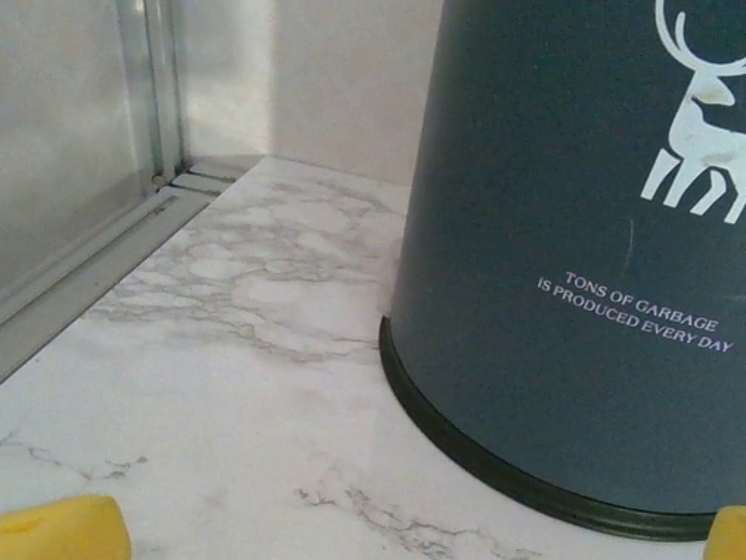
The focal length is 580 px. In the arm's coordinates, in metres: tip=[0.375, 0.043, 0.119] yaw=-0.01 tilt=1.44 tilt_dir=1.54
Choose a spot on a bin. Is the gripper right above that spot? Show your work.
Bin: pixel (637, 251)
Spot straight below the gripper: below the picture
Error right in the picture ≈ 0.065 m
Error up in the picture ≈ 0.100 m
Picture right, in the arm's axes = (cos(yaw), sin(yaw)) = (cos(-0.01), sin(-0.01)) = (1.000, -0.010)
Picture up, in the arm's axes = (-sin(yaw), cos(yaw)) = (0.010, 1.000)
Move = error right × picture right + error up × picture up = 0.065 × (1.000, -0.010) + 0.100 × (0.010, 1.000) = (0.066, 0.099) m
Target = tip + move = (0.375, 0.043) + (0.066, 0.099) = (0.441, 0.142) m
Distance to move = √(0.066² + 0.099²) = 0.119 m
Lined up (within 0.02 m)? 0.119 ≥ 0.02, so no
